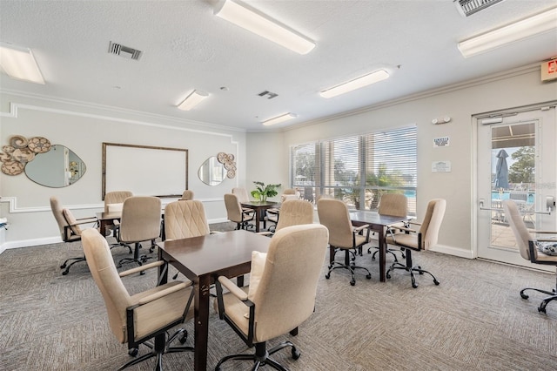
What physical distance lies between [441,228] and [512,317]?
2.00 meters

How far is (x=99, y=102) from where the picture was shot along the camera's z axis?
464cm

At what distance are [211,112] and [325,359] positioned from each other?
201 inches

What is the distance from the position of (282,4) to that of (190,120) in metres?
4.60

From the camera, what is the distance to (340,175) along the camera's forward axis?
5.64 m

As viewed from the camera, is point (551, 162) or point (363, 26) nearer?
point (363, 26)

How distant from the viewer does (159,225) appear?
3330 mm

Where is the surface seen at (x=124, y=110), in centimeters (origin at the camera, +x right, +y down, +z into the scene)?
(-335, -164, 511)

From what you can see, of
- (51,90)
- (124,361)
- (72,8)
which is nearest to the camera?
(124,361)

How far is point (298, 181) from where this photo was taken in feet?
22.0

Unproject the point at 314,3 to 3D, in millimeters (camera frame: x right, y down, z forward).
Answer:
(317, -1593, 2057)

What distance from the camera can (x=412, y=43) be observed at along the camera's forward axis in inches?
104

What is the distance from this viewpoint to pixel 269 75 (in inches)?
136

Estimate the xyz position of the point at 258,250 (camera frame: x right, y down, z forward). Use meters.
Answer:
(-0.15, 0.51, 1.83)

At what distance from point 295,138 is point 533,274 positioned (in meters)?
5.21

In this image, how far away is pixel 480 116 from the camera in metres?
3.62

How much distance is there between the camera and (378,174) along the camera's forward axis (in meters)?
4.90

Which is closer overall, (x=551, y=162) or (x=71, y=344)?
(x=71, y=344)

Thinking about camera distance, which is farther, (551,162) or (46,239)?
(46,239)

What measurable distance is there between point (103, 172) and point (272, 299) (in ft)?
17.4

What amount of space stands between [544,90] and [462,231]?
2.15 metres

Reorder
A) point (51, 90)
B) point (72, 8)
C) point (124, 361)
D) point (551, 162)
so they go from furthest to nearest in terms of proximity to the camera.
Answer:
1. point (51, 90)
2. point (551, 162)
3. point (72, 8)
4. point (124, 361)

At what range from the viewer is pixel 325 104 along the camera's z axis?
15.6 ft
